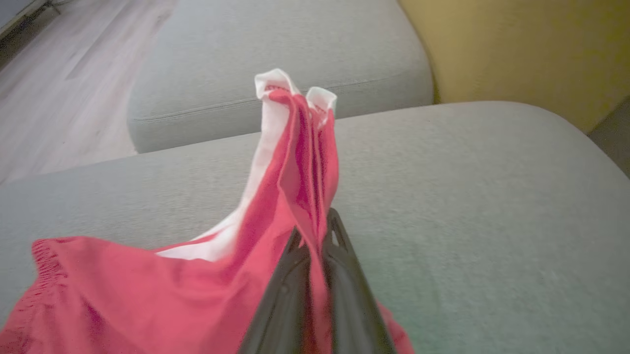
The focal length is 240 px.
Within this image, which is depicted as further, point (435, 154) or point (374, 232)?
point (435, 154)

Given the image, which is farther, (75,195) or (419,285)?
(75,195)

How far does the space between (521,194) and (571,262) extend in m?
0.060

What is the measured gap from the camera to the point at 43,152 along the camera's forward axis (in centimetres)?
101.5

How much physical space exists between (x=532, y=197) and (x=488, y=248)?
2.60 inches

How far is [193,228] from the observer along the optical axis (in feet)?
0.730

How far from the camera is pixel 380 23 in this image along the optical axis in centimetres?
41.5

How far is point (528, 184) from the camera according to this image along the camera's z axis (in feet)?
0.667

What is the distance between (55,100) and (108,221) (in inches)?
65.24

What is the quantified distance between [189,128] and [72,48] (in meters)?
2.110

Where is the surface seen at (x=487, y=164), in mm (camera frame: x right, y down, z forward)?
(157, -29, 219)

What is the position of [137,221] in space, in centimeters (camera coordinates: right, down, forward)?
(-17.7, 2.4, 23.8)

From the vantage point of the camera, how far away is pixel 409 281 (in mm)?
173

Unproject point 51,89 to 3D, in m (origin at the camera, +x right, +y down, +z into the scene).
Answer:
(-1.534, -0.625, 1.323)

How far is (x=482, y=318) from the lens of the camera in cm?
15.6

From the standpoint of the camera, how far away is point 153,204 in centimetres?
24.8

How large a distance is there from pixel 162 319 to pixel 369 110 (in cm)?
38.0

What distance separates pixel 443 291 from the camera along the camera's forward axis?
0.167 meters

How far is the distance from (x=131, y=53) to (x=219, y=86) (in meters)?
1.425

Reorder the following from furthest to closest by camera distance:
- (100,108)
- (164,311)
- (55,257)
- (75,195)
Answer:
1. (100,108)
2. (75,195)
3. (55,257)
4. (164,311)

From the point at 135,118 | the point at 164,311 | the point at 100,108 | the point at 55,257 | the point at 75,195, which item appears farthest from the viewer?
the point at 100,108

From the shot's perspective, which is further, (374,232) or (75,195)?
(75,195)

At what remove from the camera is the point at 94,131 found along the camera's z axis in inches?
40.40
